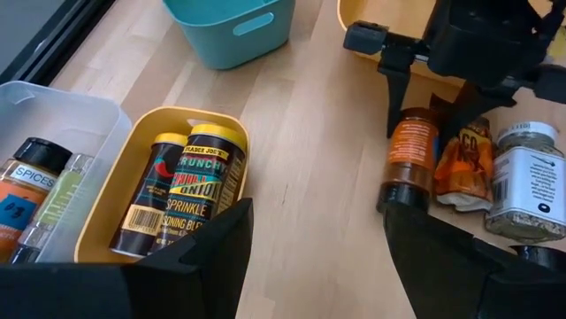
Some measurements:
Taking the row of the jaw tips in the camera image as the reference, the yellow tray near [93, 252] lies below it.
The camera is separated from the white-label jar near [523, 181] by 0.251 meters.
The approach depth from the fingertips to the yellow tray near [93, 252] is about 0.081 meters.
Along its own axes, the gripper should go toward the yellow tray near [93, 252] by 0.156 meters left and 0.082 meters down.
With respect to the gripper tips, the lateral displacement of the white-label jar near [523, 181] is 0.200 meters right.
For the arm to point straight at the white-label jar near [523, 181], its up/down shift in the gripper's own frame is 0.046 meters down.
